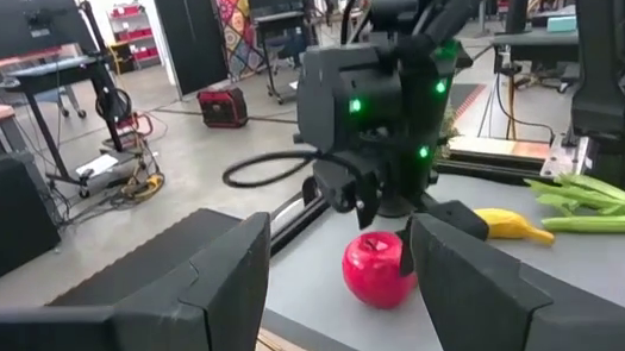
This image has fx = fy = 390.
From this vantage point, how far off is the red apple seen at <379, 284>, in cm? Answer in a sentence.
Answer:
Seen from the camera, the red apple seen at <379, 284> lies at a depth of 40.1 centimetres.
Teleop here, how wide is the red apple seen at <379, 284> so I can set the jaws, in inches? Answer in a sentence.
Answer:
The span of the red apple seen at <379, 284> from edge to edge is 2.4 inches.
